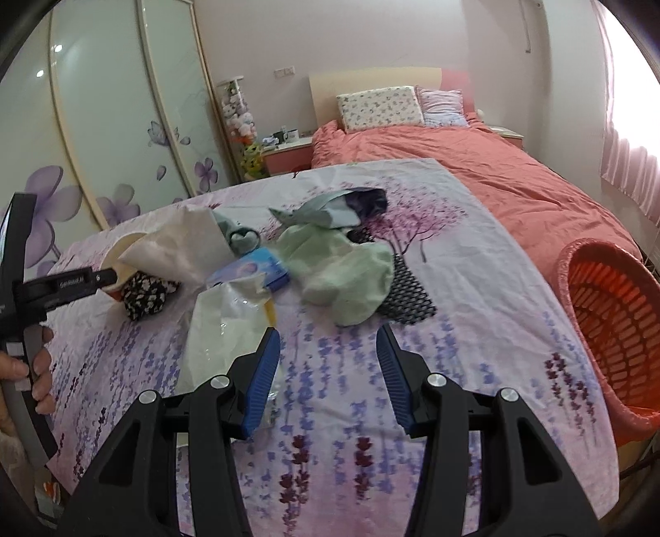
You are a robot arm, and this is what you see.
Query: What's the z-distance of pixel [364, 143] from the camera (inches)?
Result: 58.1 in from the camera.
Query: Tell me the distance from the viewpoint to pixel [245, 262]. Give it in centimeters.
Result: Somewhere near 23.4 cm.
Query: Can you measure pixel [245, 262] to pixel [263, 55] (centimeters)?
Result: About 230.4 cm.
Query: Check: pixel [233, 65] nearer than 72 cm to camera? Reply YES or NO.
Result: NO.
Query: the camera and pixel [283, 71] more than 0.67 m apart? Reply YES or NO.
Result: YES.
